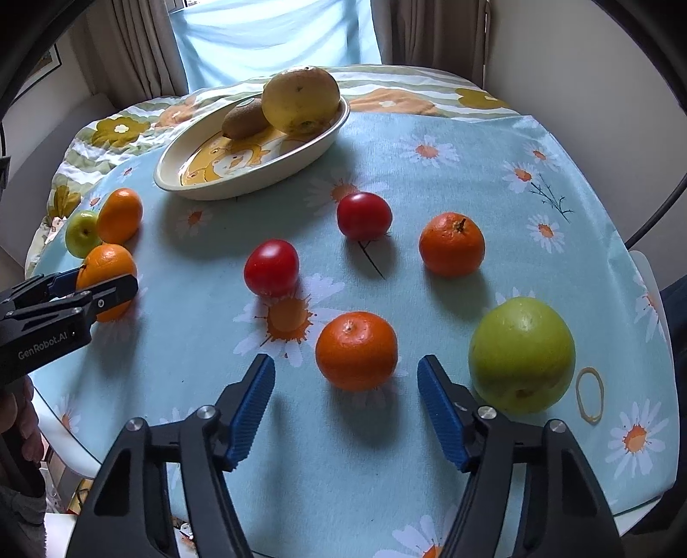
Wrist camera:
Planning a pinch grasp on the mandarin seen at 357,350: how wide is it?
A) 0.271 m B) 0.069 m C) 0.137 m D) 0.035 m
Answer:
D
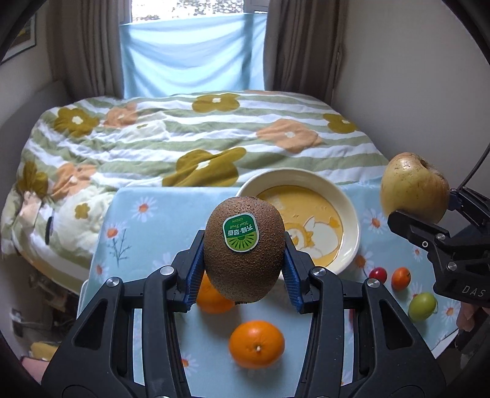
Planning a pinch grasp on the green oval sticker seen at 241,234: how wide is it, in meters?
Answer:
0.018 m
